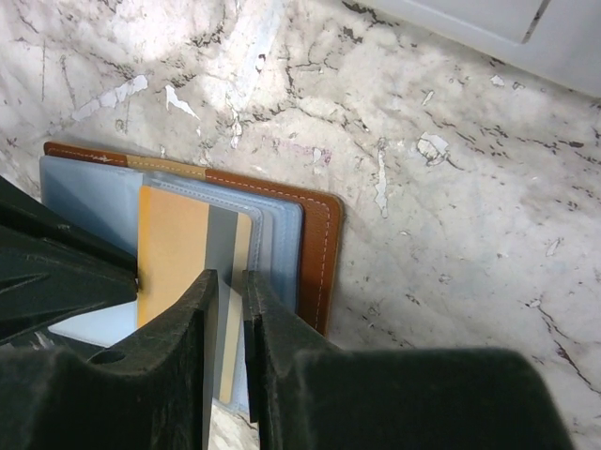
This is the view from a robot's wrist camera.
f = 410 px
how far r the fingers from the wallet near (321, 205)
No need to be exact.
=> Roughly 4 cm.
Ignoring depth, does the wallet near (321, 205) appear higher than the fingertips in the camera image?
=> Yes.
